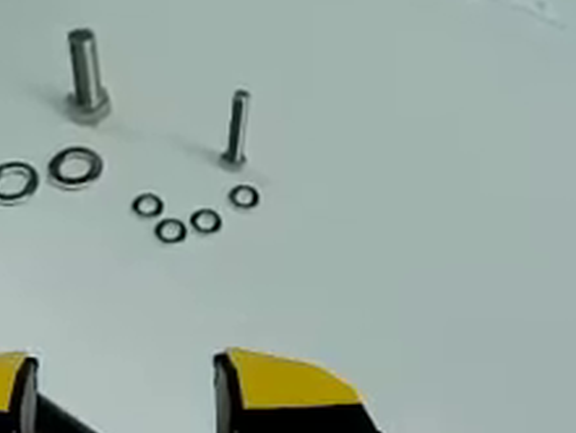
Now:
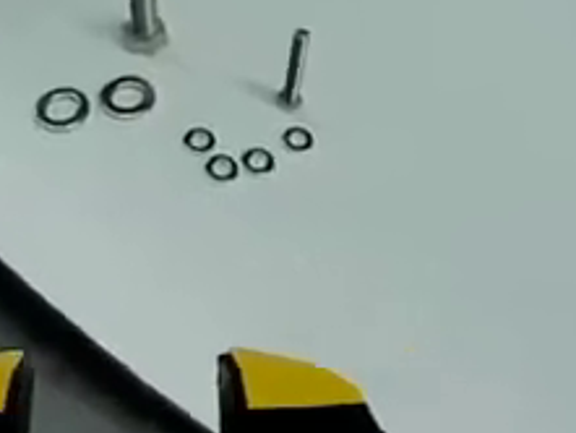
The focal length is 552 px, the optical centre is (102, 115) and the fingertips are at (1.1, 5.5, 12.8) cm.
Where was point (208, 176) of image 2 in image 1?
[156, 239]
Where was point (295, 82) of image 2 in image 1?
[238, 142]
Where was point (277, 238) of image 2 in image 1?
[229, 294]
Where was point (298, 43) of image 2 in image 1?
[239, 104]
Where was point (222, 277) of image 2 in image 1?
[178, 337]
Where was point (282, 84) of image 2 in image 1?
[225, 145]
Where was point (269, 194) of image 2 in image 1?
[219, 252]
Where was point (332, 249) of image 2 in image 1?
[285, 300]
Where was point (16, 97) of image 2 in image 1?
out of view
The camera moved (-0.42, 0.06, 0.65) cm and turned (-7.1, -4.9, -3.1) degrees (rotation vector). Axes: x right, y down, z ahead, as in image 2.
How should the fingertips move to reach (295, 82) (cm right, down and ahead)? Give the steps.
In image 1: (238, 142)
Lens distortion: small
With the camera's turn undone = (238, 142) rotated by (7.1, 4.9, 3.1) degrees = (290, 82)
Disparity in x = 290 - 295 = -5 px, too small to triangulate
Estimated depth ≈ 33.1 cm
Right of the camera ≈ 12.1 cm
Down from the camera ≈ -2.1 cm
From the fingertips = (right, down, depth) - fingertips = (12.1, -2.1, 33.1) - (1.1, 5.5, 12.8) = (11.0, -7.6, 20.3) cm
Is that point where the fingertips would close? no
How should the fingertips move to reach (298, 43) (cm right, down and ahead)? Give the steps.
In image 1: (239, 104)
Lens distortion: small
With the camera's turn undone = (239, 104) rotated by (7.1, 4.9, 3.1) degrees = (294, 43)
Disparity in x = 294 - 298 = -4 px, too small to triangulate
Estimated depth ≈ 30.9 cm
Right of the camera ≈ 11.6 cm
Down from the camera ≈ -4.3 cm
From the fingertips = (right, down, depth) - fingertips = (11.6, -4.3, 30.9) - (1.1, 5.5, 12.8) = (10.5, -9.8, 18.1) cm
Is that point where the fingertips would close? no
